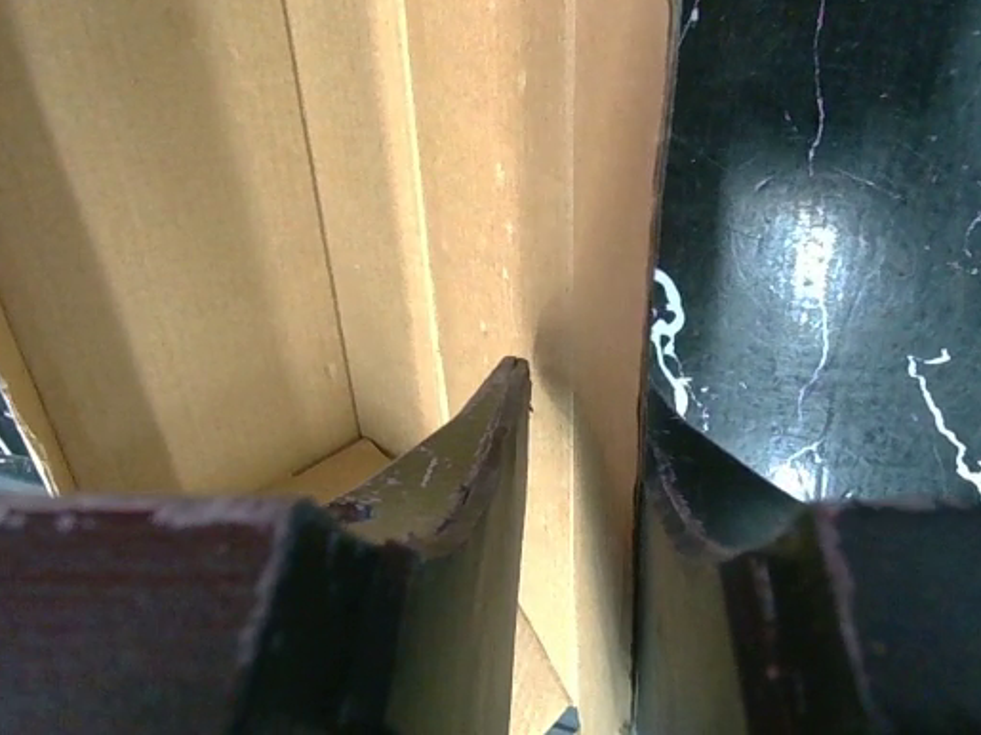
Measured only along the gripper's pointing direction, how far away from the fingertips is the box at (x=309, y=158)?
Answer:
About 96 mm.
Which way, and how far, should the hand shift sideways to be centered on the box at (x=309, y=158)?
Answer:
81 mm left, roughly.
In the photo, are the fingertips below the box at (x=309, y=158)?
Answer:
Yes.
